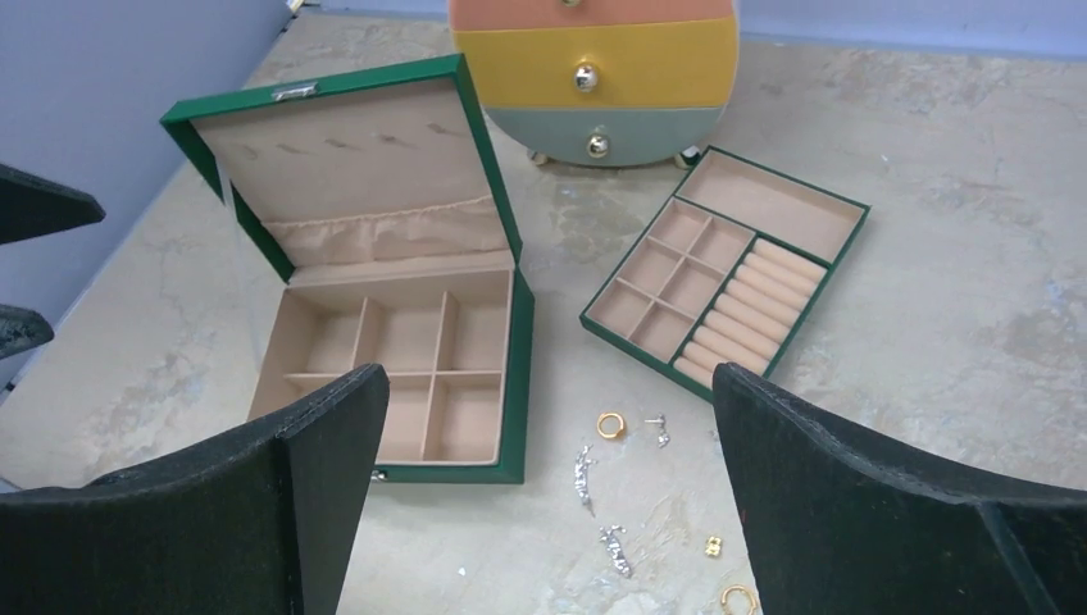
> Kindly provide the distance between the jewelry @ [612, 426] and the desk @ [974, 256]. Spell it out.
Thirty-three centimetres.
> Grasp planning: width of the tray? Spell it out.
Sixteen centimetres.
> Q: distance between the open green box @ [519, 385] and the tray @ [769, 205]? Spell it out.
Twenty-eight centimetres.
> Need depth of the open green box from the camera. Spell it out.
Forty-five centimetres.
